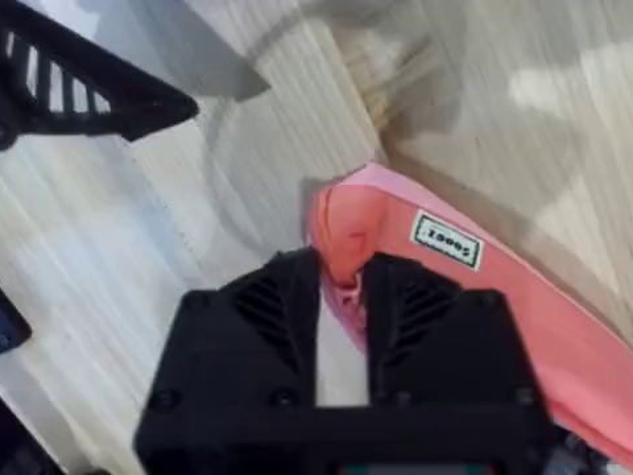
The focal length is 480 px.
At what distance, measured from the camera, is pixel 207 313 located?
16.0cm

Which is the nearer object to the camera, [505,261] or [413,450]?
[413,450]

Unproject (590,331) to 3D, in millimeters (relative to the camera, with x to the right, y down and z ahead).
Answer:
(134, 46, 230)

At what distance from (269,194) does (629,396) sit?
0.215m

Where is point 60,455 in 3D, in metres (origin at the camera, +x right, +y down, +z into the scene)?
(-0.214, 0.183, 0.415)

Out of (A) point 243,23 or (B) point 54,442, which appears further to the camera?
(B) point 54,442

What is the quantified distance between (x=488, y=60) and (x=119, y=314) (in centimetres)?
28.7

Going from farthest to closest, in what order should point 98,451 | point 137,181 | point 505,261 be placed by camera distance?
point 98,451 → point 137,181 → point 505,261

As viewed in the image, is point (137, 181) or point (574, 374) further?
point (137, 181)

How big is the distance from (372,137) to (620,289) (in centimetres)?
16.8

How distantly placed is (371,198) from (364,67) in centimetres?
7.7

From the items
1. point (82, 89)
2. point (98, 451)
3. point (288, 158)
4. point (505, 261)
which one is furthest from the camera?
point (98, 451)

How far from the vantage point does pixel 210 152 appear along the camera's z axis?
0.284 m

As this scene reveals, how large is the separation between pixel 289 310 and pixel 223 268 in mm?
156

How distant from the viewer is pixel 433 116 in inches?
9.96

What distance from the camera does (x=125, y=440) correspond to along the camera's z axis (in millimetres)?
394

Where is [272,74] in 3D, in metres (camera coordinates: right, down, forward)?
(-0.024, -0.088, 0.260)

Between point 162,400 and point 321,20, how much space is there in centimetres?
19.6

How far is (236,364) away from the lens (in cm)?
14.0

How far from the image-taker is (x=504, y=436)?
0.103m

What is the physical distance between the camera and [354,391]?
334 mm

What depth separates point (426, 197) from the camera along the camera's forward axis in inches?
8.73

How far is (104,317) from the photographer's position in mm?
348
